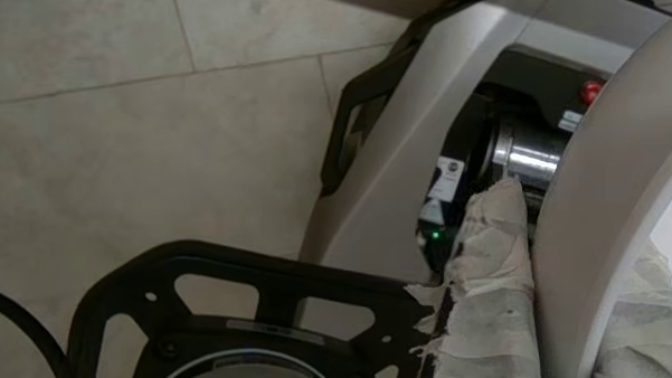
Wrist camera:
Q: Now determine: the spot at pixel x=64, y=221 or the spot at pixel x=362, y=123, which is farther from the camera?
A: spot at pixel x=64, y=221
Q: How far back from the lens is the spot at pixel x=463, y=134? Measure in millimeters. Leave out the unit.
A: 939
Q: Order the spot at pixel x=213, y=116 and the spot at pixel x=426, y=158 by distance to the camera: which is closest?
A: spot at pixel x=426, y=158
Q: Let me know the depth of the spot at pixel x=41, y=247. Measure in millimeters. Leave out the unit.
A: 1272
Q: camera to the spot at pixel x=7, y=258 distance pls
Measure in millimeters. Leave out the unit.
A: 1284
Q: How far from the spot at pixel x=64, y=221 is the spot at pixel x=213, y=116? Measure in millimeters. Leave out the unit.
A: 297
